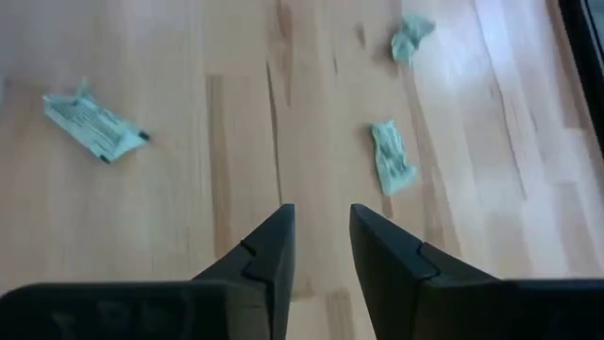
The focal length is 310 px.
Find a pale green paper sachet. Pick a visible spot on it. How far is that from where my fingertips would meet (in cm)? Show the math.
Where the fingertips would meet: at (329, 221), depth ~ 10.9 cm
Pale green paper sachet: at (104, 132), depth ~ 17.6 cm
Forward = object depth - fingertip depth = 17.6 - 10.9 = 6.7 cm
Right of the fingertips ~ -12.3 cm
Down from the fingertips ~ -3.9 cm
Distance = sqrt(forward**2 + right**2 + down**2) = sqrt(6.7**2 + (-12.3)**2 + (-3.9)**2) = 14.5 cm
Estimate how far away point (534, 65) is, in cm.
32.2
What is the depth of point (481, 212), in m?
0.259
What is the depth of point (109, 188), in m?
0.178
